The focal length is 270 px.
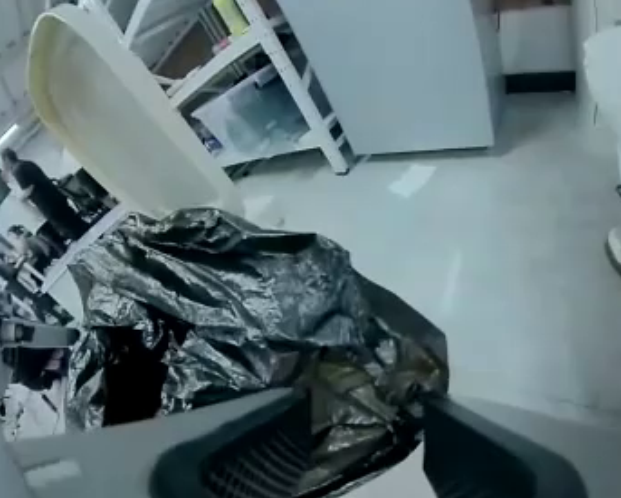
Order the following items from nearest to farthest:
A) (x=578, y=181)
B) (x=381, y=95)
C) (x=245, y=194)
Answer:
(x=578, y=181), (x=381, y=95), (x=245, y=194)

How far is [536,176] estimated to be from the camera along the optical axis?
594 millimetres

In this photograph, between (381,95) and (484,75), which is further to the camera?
(381,95)

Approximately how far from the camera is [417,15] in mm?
535

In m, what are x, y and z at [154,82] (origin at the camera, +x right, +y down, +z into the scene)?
(-0.893, -0.921, 1.342)

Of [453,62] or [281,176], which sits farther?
[281,176]

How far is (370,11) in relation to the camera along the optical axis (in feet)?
1.938

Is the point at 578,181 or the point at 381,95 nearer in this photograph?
the point at 578,181

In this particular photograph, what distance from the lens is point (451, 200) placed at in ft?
2.336

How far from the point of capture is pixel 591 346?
312 millimetres

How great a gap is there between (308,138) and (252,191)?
22.21 inches

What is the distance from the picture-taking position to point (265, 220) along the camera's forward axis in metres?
1.226

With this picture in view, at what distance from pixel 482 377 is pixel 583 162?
69.4 cm

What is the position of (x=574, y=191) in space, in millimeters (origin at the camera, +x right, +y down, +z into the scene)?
(673, -163, 500)

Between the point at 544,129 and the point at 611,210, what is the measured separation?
0.434 metres

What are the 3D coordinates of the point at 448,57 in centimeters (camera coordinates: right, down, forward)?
(33.9, -51.2, 57.4)

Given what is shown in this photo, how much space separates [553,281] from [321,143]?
35.62 inches

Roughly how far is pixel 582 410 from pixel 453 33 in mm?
857

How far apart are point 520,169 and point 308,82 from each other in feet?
2.511

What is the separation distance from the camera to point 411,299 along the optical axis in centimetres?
59.2

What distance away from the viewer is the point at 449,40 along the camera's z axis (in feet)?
1.767

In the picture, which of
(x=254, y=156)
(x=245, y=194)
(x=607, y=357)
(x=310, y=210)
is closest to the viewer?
(x=607, y=357)

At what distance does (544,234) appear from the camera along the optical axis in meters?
0.492
